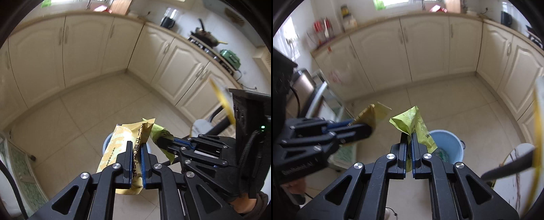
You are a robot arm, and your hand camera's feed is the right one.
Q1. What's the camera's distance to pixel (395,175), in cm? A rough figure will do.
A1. About 7 centimetres from the camera.

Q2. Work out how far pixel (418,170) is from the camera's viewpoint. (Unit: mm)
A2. Estimated at 71 millimetres.

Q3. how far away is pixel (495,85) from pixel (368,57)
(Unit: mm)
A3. 1346 millimetres

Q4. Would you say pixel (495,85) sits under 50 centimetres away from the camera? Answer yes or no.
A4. no

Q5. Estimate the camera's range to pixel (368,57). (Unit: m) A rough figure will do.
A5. Depth: 0.81 metres.

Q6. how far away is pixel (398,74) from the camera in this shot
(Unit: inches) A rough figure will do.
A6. That's 40 inches.

